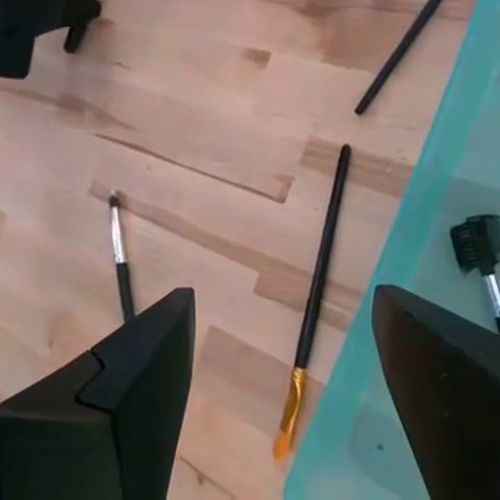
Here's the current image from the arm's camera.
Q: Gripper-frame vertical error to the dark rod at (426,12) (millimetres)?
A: up: 76 mm
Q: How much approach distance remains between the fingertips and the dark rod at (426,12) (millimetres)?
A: 192 mm
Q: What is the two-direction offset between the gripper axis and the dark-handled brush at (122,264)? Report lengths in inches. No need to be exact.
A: left: 4 in and down: 3 in
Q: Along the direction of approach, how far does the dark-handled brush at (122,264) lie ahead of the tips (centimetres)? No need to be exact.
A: 21 cm
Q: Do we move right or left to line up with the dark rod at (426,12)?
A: right
